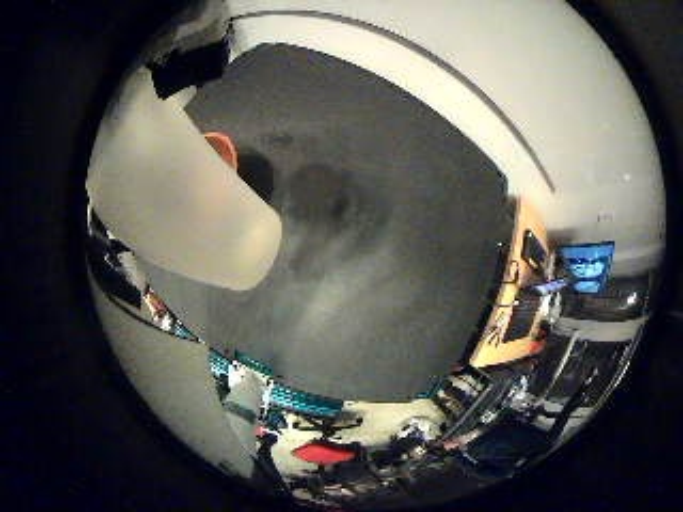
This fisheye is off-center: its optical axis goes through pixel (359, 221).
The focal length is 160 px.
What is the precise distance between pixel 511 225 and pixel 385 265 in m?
0.740

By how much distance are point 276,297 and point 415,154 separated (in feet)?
1.535

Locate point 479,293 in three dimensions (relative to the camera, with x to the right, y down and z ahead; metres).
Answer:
(0.327, 0.237, 0.403)

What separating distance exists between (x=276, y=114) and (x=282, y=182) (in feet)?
0.638

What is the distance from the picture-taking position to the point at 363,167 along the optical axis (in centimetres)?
36.3

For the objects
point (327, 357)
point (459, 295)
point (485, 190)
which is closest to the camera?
point (327, 357)

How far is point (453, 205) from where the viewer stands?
1.366ft

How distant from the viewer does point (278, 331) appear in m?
0.257

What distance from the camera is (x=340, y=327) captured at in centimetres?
29.3

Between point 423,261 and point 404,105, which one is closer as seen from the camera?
point 423,261

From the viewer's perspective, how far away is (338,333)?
0.947ft

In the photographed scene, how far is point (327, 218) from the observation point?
0.325 m

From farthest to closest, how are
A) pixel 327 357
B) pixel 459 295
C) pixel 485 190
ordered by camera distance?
pixel 485 190 > pixel 459 295 > pixel 327 357

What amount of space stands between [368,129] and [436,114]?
0.273 m

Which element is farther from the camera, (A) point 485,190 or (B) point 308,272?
(A) point 485,190

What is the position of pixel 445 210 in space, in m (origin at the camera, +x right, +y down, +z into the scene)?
(0.194, -0.014, 0.405)

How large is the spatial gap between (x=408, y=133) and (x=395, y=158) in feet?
0.334

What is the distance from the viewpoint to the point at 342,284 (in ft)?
1.021

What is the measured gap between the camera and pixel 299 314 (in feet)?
0.908

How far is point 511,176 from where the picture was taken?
0.533m

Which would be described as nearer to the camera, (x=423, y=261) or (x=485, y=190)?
(x=423, y=261)

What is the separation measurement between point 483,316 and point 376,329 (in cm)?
62.5

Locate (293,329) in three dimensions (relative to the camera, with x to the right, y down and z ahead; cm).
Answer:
(-16.0, 23.4, 26.7)
